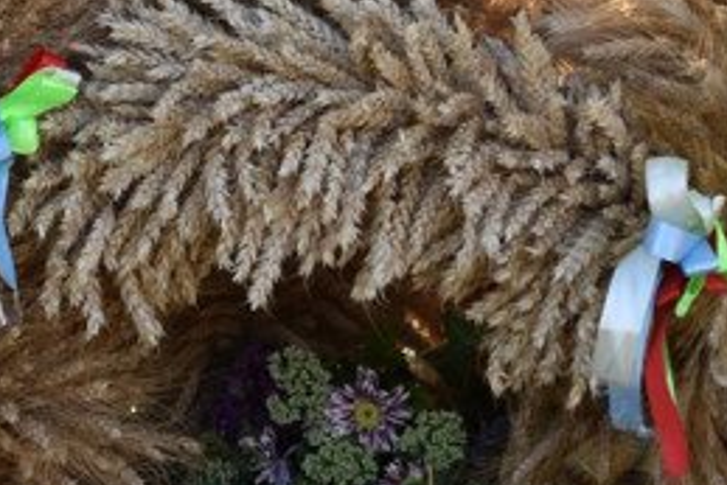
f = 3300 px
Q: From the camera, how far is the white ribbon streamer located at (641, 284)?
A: 86.3 inches
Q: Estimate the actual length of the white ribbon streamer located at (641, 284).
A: 7.0 inches
